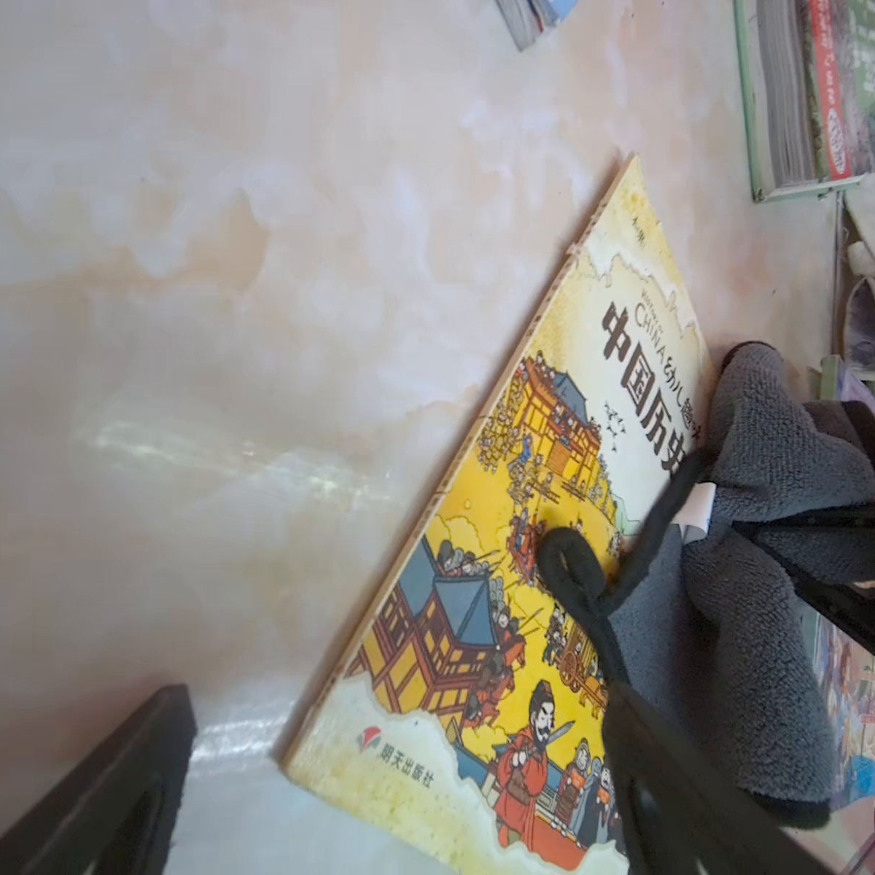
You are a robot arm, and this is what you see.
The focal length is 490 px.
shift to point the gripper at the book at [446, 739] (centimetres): right 1.4; down 5.0
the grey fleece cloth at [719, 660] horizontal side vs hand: right
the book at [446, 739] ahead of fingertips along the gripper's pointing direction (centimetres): 2.6
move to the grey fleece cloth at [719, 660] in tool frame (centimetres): right 12.8; down 7.6; forward 7.1
